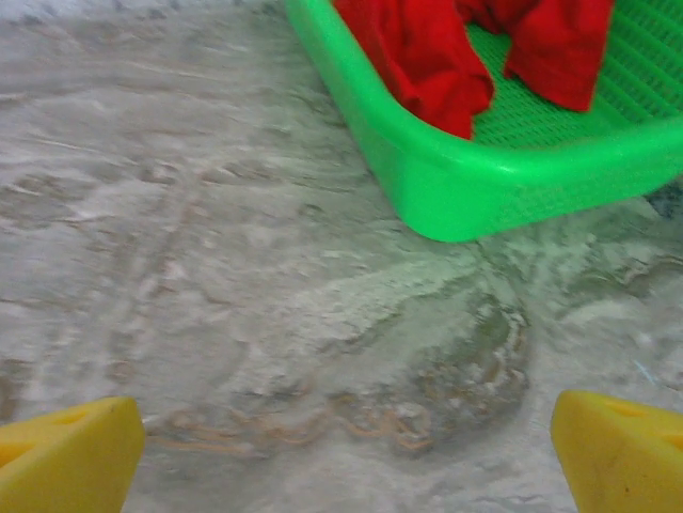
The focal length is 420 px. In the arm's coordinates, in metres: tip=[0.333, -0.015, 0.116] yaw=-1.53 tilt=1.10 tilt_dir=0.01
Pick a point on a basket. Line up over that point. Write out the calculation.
Basket: at (539, 160)
Where the gripper would land: (335, 491)
Error right in the picture ≈ 0.078 m
Error up in the picture ≈ 0.099 m
Picture right, in the arm's axes = (cos(yaw), sin(yaw)) = (cos(-1.53), sin(-1.53)) = (0.041, -0.999)
Picture up, in the arm's axes = (-sin(yaw), cos(yaw)) = (0.999, 0.041)
Move = error right × picture right + error up × picture up = 0.078 × (0.041, -0.999) + 0.099 × (0.999, 0.041) = (0.102, -0.074) m
New position = tip + move = (0.333, -0.015) + (0.102, -0.074) = (0.435, -0.089) m
Length of the move = √(0.102² + (-0.074)²) = 0.126 m
Lined up already (within 0.02 m)? 0.126 ≥ 0.02, so no
